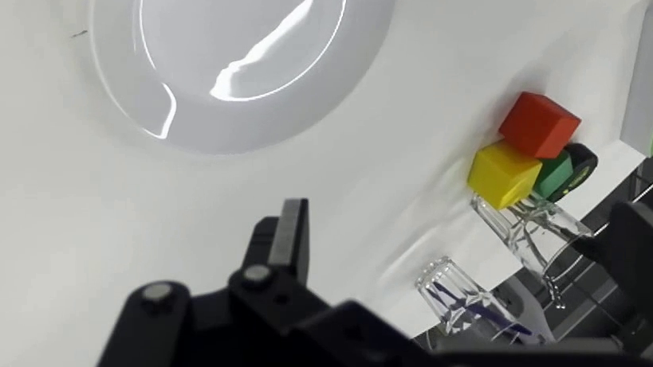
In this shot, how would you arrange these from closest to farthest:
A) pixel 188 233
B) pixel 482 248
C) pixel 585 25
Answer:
1. pixel 188 233
2. pixel 585 25
3. pixel 482 248

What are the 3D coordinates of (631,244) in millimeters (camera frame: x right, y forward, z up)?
(82, 145, -16)

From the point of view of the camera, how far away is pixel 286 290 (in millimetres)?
110

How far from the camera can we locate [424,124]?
48.5cm

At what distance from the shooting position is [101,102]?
0.997ft

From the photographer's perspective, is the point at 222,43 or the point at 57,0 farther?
the point at 222,43

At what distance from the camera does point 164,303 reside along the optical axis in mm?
106

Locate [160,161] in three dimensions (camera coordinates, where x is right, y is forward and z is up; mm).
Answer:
(-105, 352, 15)

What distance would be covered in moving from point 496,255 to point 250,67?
22.74 inches

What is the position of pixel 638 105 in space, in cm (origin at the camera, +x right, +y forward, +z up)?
(41.2, 69.9, 10.3)

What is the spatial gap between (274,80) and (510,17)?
22.8 centimetres

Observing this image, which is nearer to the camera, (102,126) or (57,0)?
(57,0)

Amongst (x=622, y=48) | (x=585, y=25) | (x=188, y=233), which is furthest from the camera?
(x=622, y=48)

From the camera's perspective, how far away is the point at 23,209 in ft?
1.056

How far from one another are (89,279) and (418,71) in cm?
28.7

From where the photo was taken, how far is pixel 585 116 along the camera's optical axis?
0.668 meters

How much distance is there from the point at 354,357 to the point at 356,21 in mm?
296

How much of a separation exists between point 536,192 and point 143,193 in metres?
0.428

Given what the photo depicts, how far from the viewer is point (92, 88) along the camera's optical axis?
0.971 ft

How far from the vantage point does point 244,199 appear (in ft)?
1.373

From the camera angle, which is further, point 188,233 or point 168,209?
point 188,233

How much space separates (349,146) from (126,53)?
0.666ft

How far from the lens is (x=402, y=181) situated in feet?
1.726
